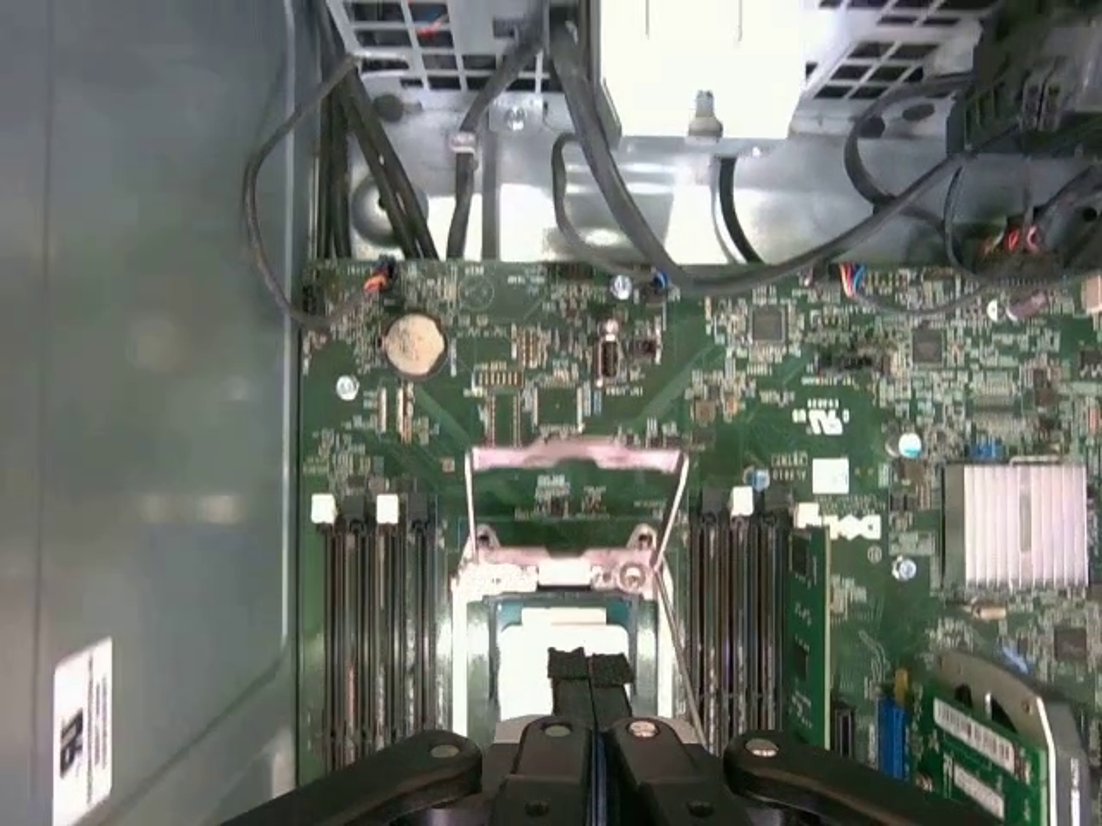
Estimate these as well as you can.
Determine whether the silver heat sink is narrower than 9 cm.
yes
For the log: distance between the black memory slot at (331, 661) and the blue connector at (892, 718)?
19.3 cm
